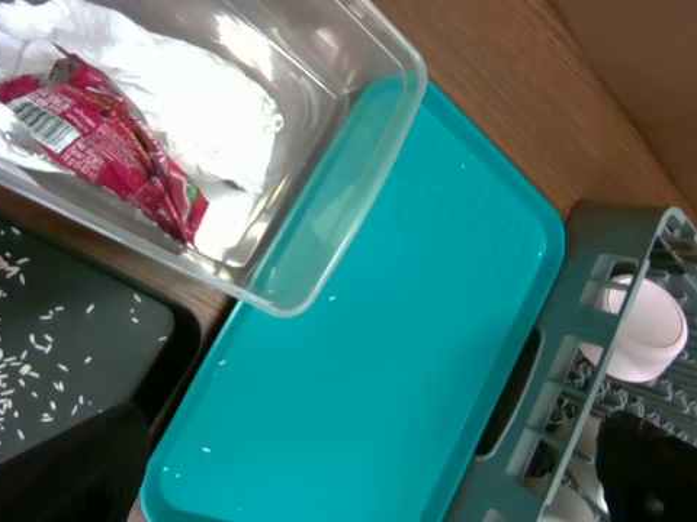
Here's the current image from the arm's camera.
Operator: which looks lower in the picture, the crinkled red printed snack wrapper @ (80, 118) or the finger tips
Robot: The finger tips
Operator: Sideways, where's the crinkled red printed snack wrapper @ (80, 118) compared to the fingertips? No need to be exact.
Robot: Left 15 centimetres
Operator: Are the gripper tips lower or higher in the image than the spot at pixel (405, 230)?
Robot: Lower
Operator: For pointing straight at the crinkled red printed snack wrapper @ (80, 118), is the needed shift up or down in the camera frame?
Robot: Up
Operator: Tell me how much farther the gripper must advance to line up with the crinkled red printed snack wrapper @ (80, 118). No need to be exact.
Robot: 18 centimetres
